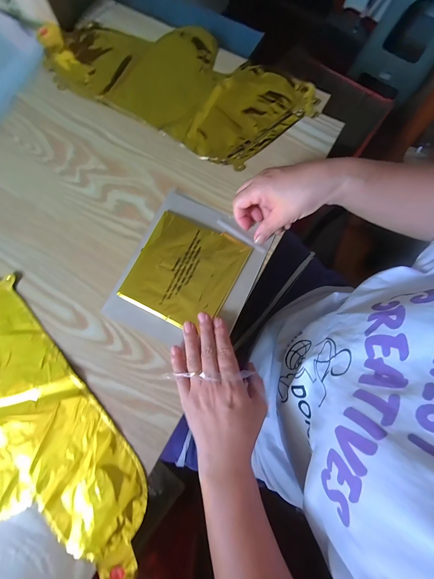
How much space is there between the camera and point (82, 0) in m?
0.42

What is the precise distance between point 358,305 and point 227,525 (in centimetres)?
26.2

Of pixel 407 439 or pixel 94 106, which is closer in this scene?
pixel 407 439

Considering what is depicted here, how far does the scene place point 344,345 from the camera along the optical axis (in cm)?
23.1

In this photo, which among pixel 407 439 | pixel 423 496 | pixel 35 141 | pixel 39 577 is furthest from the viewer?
pixel 35 141

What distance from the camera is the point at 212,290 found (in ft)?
1.03

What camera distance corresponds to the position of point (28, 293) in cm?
31.5

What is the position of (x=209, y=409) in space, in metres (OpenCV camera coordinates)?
(-0.008, 0.127, 0.248)

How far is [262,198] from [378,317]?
0.580ft

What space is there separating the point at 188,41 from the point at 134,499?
2.236 ft

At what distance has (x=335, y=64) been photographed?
58.84 inches

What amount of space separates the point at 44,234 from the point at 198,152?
256mm

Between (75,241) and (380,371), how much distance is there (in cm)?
38.6

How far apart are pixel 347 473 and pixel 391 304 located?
14.9cm

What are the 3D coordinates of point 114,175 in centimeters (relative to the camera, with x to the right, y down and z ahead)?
(-15.5, -17.2, 35.5)

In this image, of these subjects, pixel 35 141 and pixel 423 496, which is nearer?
pixel 423 496

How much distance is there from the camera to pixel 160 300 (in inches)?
12.05

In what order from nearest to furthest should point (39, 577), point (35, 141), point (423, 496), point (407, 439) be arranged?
point (423, 496)
point (407, 439)
point (39, 577)
point (35, 141)

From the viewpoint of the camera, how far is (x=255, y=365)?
15.65 inches

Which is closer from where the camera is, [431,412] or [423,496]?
[423,496]

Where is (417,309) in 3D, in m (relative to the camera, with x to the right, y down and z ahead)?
(0.169, 0.017, 0.198)

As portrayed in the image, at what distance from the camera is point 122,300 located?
30.6cm

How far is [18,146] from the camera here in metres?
0.37
